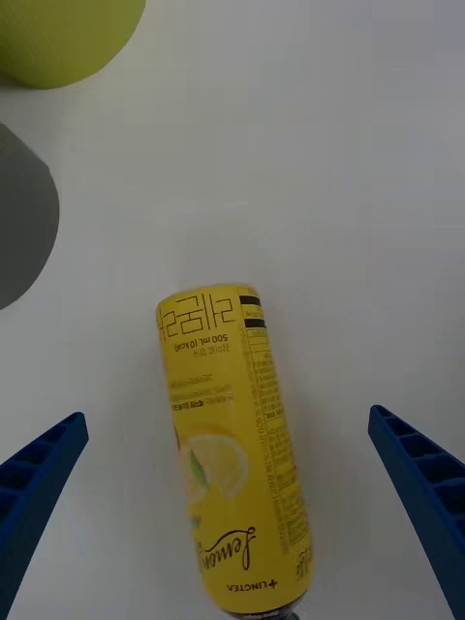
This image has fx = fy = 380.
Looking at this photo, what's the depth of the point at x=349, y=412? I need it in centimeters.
23.0 centimetres
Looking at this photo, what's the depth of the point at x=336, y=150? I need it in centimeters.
25.4 centimetres
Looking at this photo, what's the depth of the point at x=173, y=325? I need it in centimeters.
20.7 centimetres
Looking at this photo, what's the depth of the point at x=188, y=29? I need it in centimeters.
30.3 centimetres
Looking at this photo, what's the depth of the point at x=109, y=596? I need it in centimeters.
25.4 centimetres
